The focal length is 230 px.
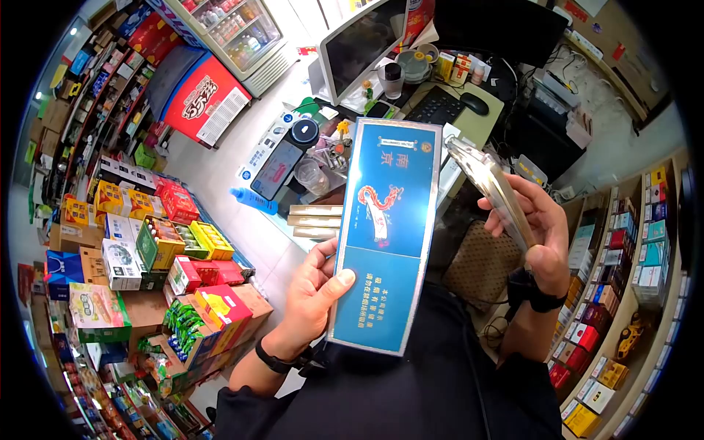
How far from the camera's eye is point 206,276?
1.165m

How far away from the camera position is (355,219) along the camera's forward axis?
24.8 cm

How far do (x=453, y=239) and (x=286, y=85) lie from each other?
212.9 centimetres

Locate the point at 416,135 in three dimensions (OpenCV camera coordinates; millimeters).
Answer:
(72, -93, 232)

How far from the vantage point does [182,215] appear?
1458 mm

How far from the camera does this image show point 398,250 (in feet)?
0.775

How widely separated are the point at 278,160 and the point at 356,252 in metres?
0.401

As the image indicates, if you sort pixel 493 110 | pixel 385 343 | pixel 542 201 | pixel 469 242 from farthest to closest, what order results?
pixel 469 242
pixel 493 110
pixel 385 343
pixel 542 201

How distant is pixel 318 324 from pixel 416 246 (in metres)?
0.140

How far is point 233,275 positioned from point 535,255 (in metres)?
1.638

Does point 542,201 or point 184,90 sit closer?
point 542,201

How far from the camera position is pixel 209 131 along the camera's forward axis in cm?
171.4

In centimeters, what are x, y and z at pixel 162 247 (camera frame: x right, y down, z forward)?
(-106.4, 15.7, 92.7)

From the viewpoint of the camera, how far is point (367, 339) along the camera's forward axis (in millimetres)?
244

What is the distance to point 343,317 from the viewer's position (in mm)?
250

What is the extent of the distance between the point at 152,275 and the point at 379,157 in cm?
137.0

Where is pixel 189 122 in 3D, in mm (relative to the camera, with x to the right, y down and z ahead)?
(-1427, -850, 1455)

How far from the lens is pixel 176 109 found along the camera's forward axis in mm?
1217

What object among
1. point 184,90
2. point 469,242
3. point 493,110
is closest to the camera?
point 493,110

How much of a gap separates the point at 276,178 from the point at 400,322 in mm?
457

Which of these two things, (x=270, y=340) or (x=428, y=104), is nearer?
(x=270, y=340)

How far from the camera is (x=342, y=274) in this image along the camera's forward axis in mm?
244

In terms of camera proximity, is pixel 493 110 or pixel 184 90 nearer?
pixel 493 110
